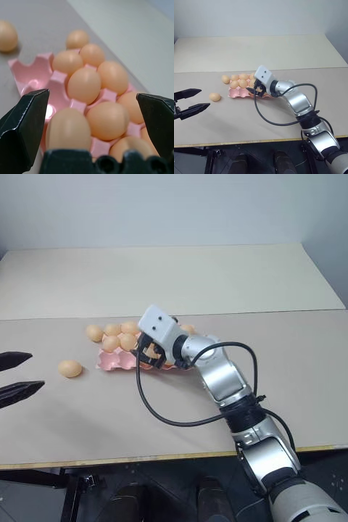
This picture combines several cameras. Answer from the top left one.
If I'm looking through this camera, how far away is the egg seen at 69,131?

about 118 millimeters

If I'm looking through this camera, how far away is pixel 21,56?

about 228 millimeters

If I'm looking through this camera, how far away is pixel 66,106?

about 160 millimeters

